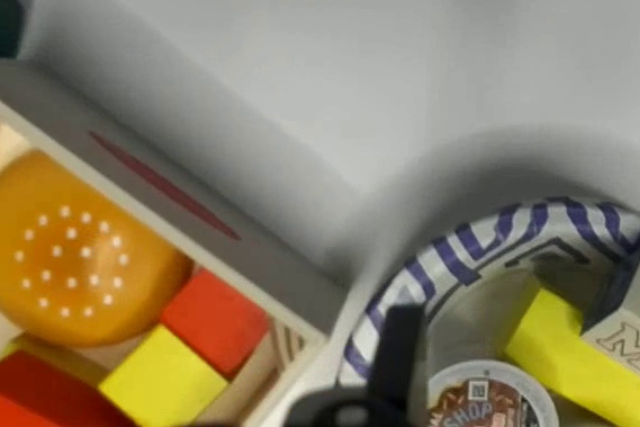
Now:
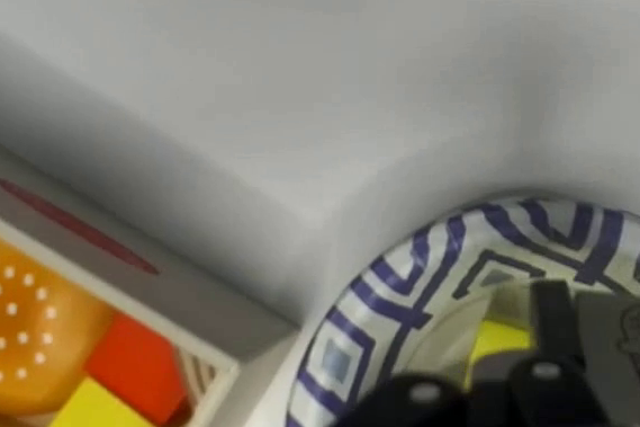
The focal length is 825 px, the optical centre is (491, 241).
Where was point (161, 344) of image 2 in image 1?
[239, 303]
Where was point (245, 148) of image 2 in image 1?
[312, 120]
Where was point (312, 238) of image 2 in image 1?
[365, 210]
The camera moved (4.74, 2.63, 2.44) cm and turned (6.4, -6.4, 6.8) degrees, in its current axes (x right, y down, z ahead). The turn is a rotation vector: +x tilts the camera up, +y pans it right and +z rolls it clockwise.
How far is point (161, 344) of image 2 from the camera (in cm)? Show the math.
In image 1: (239, 303)
Lens distortion: small
Corrected for the turn = (239, 303) rotated by (-6.4, 6.4, -6.8) degrees = (348, 418)
Disparity in x = 348 - 161 = 187 px
Pixels from centre = 348 - 491 = -143 px
Depth = (focal length · move right - pixels from centre · move ahead) / disparity = (825 · 4.74 - (-143) · 2.44) / 187 = (3910.5 - (-348.92)) / 187 = 4259.42 / 187 = 22.8 cm
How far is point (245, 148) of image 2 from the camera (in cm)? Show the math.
In image 1: (312, 120)
Lens distortion: small
Corrected for the turn = (312, 120) rotated by (-6.4, 6.4, -6.8) degrees = (400, 230)
Disparity in x = 400 - 245 = 155 px
Pixels from centre = 400 - 491 = -91 px
Depth = (focal length · move right - pixels from centre · move ahead) / disparity = (825 · 4.74 - (-91) · 2.44) / 155 = (3910.5 - (-222.04)) / 155 = 4132.54 / 155 = 26.7 cm
